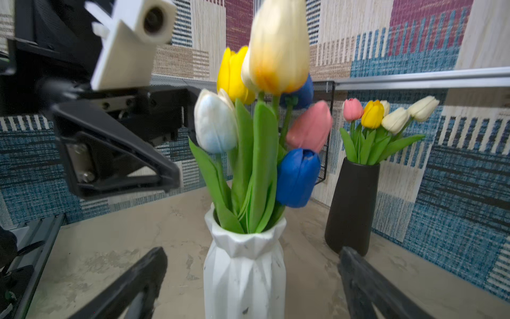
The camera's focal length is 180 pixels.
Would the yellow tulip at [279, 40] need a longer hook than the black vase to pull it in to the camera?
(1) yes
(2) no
(2) no
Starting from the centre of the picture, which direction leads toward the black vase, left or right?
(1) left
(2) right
(2) right
